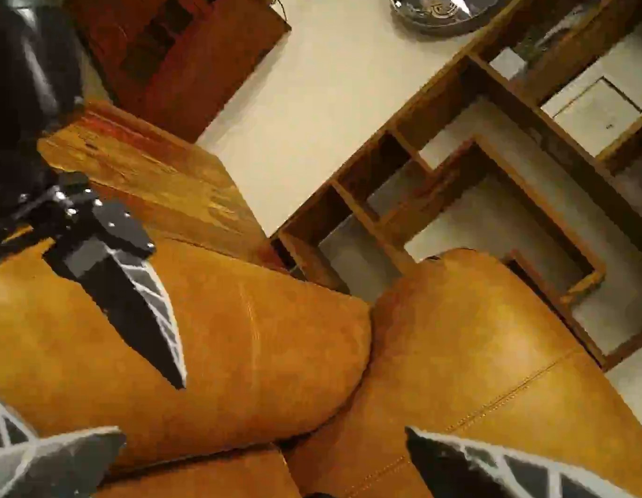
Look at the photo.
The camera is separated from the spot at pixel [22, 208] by 15 centimeters.
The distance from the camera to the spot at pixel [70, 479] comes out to 8 centimeters.
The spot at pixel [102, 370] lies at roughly 34 centimeters from the camera.
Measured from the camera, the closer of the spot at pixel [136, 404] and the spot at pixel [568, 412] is the spot at pixel [136, 404].
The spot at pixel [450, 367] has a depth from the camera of 70 centimeters.
